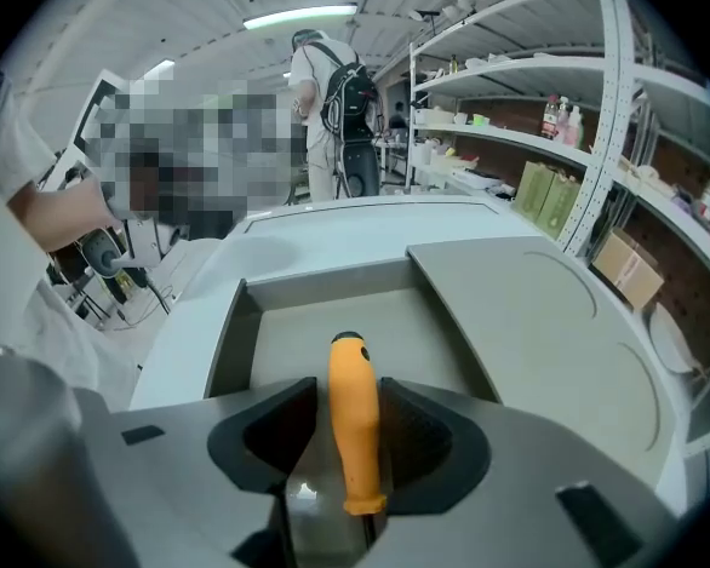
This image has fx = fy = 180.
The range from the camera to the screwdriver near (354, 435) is 7.7 centimeters.
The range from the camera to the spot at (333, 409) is 9.1 centimeters.
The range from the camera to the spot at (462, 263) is 12.3 centimeters.
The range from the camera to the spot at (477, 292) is 10.2 centimeters.
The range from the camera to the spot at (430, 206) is 33.6 centimeters.
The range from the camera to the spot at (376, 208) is 32.9 centimeters.
